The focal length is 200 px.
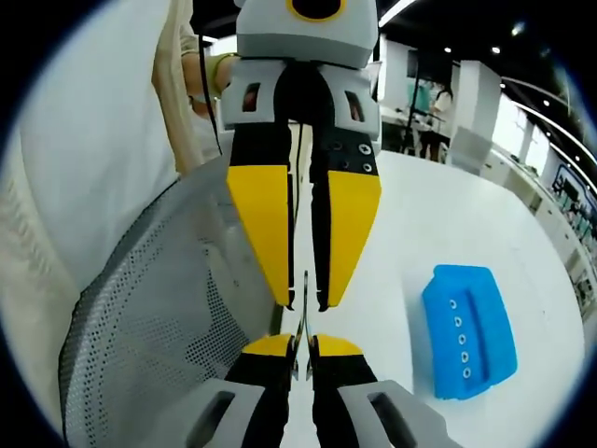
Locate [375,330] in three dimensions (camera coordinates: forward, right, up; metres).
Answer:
(0.201, 0.087, -0.107)

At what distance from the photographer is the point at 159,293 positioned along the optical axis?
0.146 m

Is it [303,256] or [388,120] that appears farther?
[388,120]

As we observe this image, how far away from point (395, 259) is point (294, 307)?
0.169m

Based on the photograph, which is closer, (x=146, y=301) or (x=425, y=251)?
(x=146, y=301)

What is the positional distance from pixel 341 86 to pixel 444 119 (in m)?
2.041

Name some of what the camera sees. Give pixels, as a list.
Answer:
- thin tweezers [304,314]

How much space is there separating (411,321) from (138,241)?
30.6cm

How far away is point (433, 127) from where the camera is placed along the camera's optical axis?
4.834ft

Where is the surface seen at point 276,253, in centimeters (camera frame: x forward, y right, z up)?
(5.7, -0.7, -0.4)

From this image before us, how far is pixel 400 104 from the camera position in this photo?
305.2 cm

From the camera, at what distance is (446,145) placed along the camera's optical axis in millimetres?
1598

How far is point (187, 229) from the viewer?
185 millimetres

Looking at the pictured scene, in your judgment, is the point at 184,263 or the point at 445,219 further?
the point at 445,219

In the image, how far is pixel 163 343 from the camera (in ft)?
0.419

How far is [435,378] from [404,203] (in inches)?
13.84

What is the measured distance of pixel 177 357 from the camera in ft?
0.440

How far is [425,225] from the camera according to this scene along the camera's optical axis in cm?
33.6
